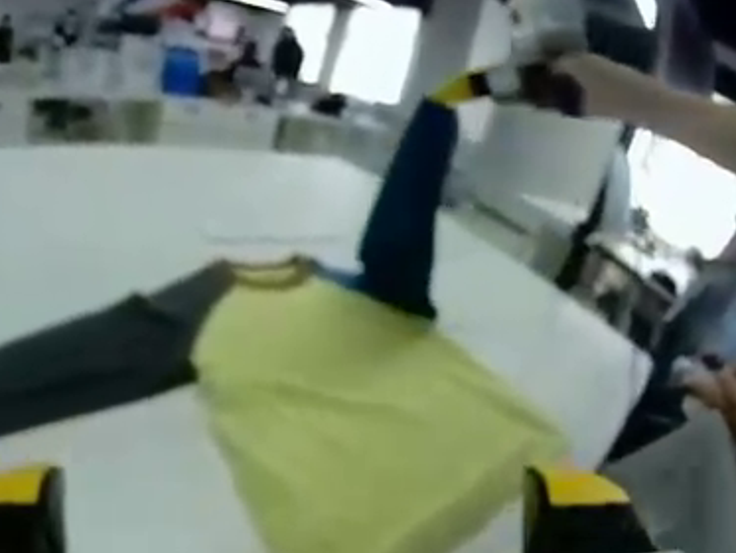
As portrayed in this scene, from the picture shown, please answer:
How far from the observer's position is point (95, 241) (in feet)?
1.60

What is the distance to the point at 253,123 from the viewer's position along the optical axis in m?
2.49

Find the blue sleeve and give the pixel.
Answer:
(401,222)

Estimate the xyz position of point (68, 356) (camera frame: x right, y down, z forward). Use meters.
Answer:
(-0.266, 0.071, 0.301)

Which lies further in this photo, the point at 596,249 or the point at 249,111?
the point at 249,111

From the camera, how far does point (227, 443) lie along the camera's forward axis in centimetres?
29.5

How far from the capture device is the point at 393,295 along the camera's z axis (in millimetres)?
564

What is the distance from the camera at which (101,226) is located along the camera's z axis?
527 mm

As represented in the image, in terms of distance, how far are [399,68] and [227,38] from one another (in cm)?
221.5

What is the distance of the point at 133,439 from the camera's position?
0.868 ft

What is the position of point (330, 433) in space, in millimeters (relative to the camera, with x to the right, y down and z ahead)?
(-29, 134, 342)

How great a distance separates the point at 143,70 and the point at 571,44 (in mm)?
2450

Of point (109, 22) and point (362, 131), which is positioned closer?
point (362, 131)

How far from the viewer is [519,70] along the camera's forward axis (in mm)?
361

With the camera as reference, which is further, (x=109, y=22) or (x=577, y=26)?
(x=109, y=22)

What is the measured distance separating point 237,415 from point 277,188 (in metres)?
0.69

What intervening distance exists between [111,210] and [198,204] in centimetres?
16.7

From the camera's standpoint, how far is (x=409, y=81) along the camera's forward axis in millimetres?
4515
